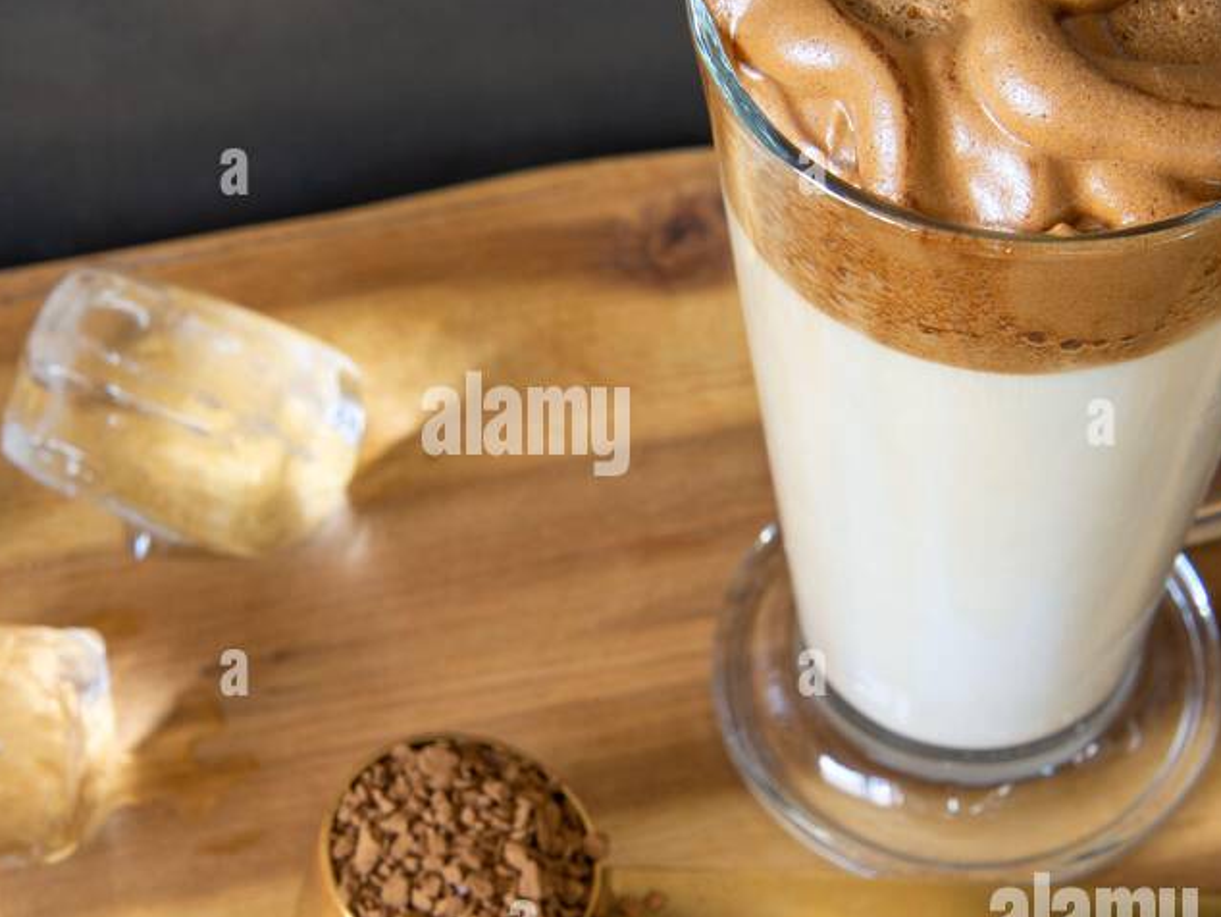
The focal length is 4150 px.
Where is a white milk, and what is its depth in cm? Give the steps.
Position in the image: (985, 509)
Endpoints: (779, 509), (1191, 509)
Apparent size = 1191 − 779 = 412 px
Real size ≈ 5.1 cm
Distance from the camera = focal length × real size ÷ apparent size = 4150 × 5.1 ÷ 412 = 51.4 cm
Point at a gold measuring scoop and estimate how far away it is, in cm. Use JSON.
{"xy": [777, 912], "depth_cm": 56.4}
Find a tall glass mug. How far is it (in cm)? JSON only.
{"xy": [1023, 474], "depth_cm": 49.2}
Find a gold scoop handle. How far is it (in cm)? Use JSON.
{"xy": [979, 912], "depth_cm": 56.4}
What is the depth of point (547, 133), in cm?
68.8
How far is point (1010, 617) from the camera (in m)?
0.531
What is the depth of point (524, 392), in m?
0.609
